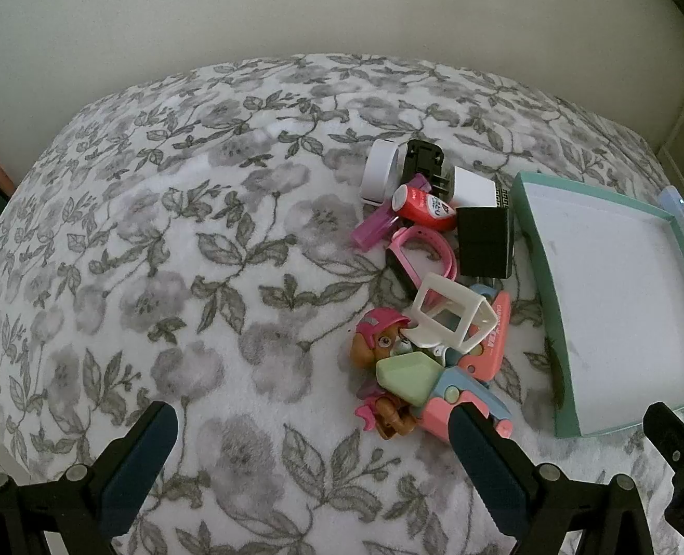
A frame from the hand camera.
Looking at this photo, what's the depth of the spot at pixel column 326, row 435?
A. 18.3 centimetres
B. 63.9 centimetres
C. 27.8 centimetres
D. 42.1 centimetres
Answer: A.
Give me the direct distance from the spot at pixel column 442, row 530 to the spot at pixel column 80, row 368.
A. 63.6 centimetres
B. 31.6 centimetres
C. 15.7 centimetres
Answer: B.
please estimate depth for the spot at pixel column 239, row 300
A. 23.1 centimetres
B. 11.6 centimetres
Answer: A.
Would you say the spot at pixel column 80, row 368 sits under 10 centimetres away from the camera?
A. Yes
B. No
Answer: B.
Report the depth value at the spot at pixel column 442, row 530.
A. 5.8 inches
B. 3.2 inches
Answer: A.
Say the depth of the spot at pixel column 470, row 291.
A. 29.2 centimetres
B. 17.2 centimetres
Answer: B.
